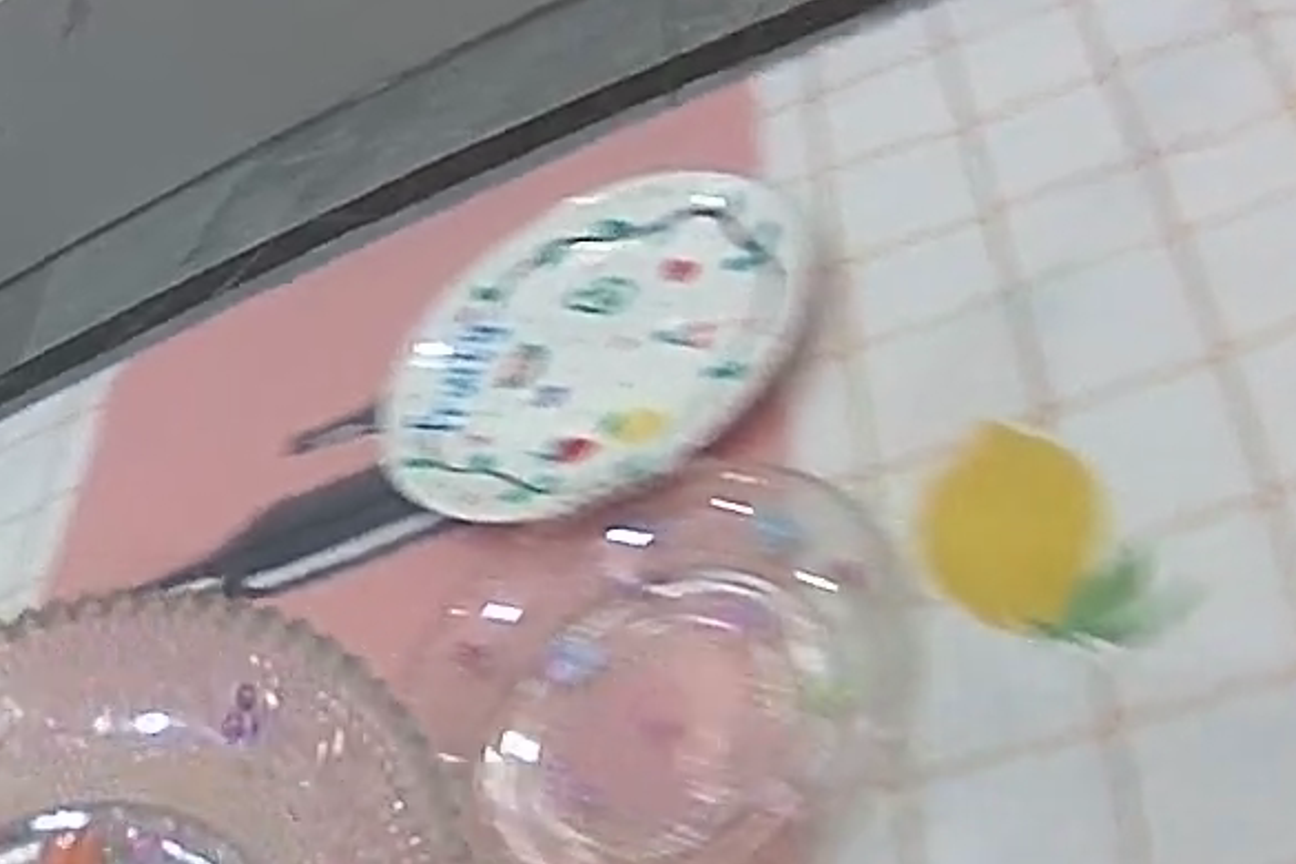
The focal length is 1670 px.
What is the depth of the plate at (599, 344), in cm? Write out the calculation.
Physical size ≈ 15.3 cm
Edges: (398, 486), (796, 213)
Size in pixels = √((796 - 398)² + (486 - 213)²) = 483 px
Depth = focal length · physical size / size in pixels = 1670 · 15.3 / 483 = 52.9 cm
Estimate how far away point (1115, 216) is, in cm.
44.2
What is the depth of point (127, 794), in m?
0.205
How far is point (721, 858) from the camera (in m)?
0.392
